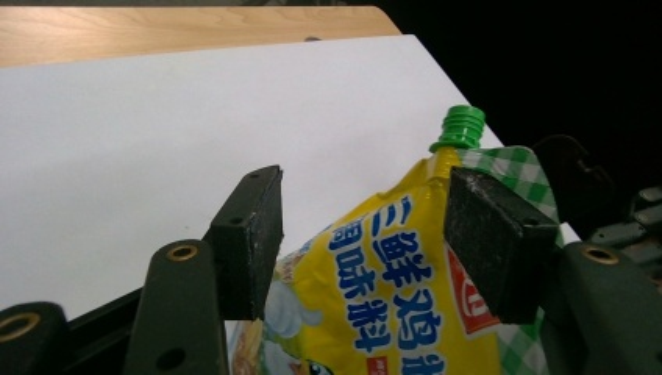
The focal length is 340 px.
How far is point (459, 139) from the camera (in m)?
0.127
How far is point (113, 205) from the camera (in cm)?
22.6
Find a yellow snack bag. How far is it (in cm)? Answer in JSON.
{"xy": [375, 310], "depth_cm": 14.5}
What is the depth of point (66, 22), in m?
0.295
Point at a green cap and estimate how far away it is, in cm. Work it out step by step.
Pixel: (462, 125)
Edge pixels: (442, 126), (480, 137)
Span in the image = √((480 − 442)² + (137 − 126)²) = 40 px
Actual span ≈ 1.5 cm
Distance from the camera = focal length × actual span / span in the image = 340 × 1.5 / 40 = 12.8 cm
